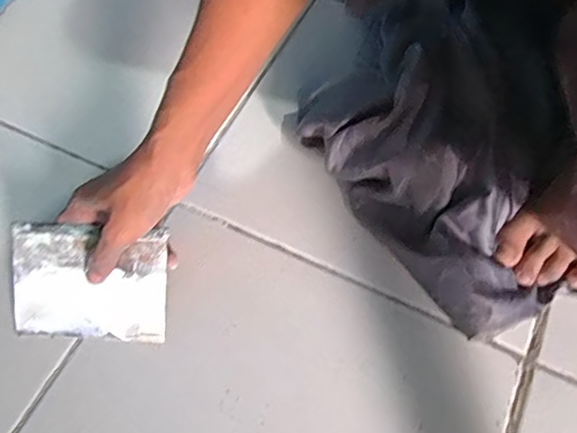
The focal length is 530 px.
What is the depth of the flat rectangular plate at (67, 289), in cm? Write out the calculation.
Edge pixels: (11, 283), (167, 283)
Physical span ≈ 12.0 cm
Apparent span = 167 - 11 = 156 px
Depth = focal length × physical span / apparent span = 530 × 12.0 / 156 = 40.8 cm
